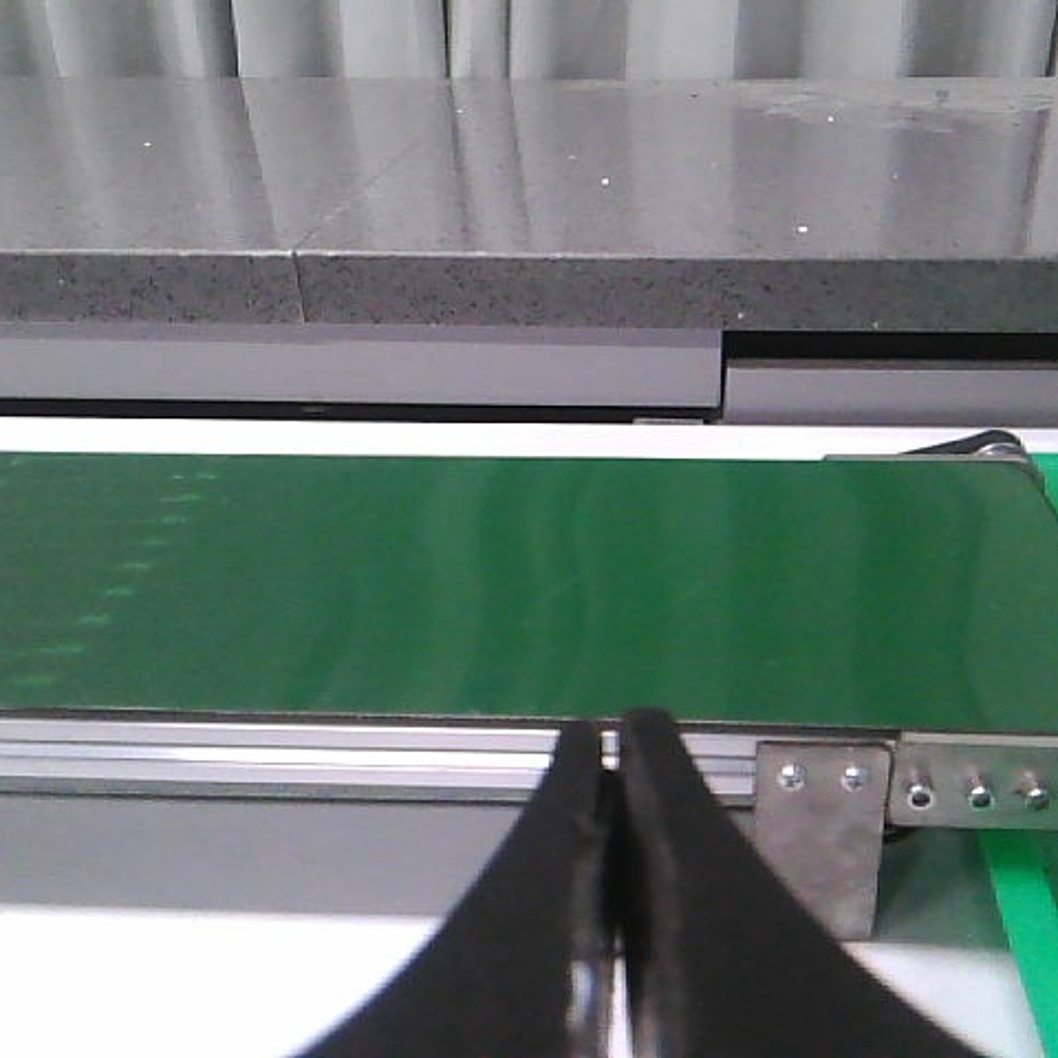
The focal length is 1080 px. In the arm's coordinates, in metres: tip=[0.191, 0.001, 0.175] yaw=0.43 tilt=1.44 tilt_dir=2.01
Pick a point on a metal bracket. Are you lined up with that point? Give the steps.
Metal bracket: pixel (818, 827)
Where the gripper would land, going straight down: below the image
Gap right in the image ≈ 0.044 m
Gap up in the image ≈ 0.123 m
Image right, in the arm's axes = (cos(yaw), sin(yaw)) = (cos(0.43), sin(0.43)) = (0.909, 0.417)
Image up, in the arm's axes = (-sin(yaw), cos(yaw)) = (-0.417, 0.909)
Move = gap right × image right + gap up × image up = 0.044 × (0.909, 0.417) + 0.123 × (-0.417, 0.909) = (-0.011, 0.130) m
Target = tip + move = (0.191, 0.001) + (-0.011, 0.130) = (0.180, 0.131) m
Length of the move = √((-0.011)² + 0.130²) = 0.130 m
Lined up (within 0.02 m)? 0.130 ≥ 0.02, so no
